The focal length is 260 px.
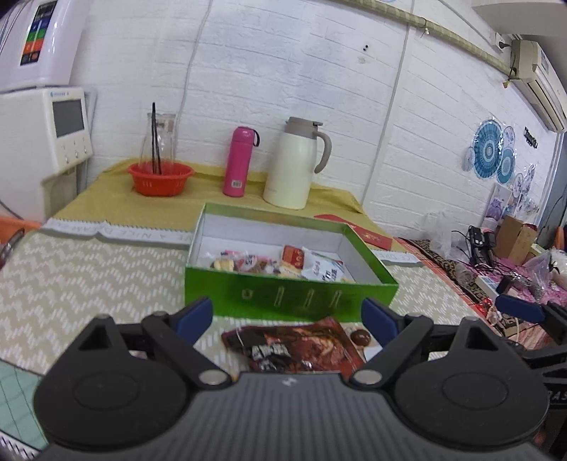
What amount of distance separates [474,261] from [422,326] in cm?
116.9

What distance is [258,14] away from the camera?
576 mm

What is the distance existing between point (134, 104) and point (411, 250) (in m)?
1.049

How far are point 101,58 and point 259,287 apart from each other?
2.697ft

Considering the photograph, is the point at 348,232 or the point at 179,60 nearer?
the point at 348,232

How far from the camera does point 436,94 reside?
2.719 ft

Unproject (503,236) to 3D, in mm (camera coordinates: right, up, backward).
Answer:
(1256, -2, -1199)

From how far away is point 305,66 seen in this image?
2.274ft

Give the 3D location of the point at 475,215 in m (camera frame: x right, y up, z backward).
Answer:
(0.997, 0.112, -1.184)

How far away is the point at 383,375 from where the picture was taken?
0.060 m

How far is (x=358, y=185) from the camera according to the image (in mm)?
931

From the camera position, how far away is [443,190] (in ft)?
3.431

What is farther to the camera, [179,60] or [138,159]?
[138,159]

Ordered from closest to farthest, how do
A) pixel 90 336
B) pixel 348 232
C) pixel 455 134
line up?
pixel 90 336
pixel 348 232
pixel 455 134

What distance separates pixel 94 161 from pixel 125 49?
365 mm

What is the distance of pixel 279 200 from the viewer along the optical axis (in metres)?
0.752

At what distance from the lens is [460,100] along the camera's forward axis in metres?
0.865

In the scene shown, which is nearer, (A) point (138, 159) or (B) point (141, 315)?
(B) point (141, 315)

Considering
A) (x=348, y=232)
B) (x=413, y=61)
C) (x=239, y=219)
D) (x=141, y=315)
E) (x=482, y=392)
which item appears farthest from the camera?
(x=413, y=61)

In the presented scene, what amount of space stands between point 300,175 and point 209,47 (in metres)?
0.478

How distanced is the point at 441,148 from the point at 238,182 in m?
0.841

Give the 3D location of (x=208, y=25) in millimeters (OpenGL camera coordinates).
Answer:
(-245, 613, -558)

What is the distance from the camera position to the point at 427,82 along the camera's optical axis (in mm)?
798
